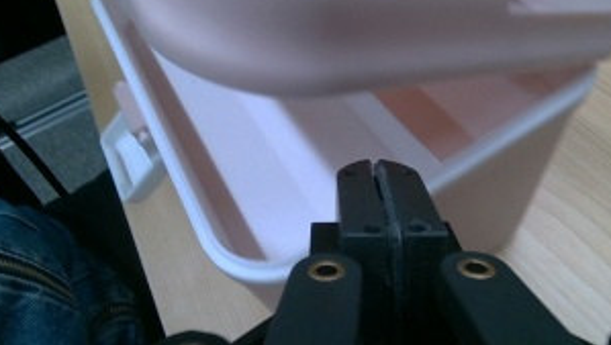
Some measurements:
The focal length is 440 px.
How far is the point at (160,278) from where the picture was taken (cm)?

I'd estimate 28.8 centimetres.

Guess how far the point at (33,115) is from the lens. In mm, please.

1782 millimetres from the camera.

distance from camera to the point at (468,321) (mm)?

Depth: 59 millimetres.

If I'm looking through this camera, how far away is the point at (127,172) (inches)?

It's about 7.8 inches away.

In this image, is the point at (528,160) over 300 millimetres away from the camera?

No.

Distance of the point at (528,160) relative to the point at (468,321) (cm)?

Just about 13.0 centimetres.

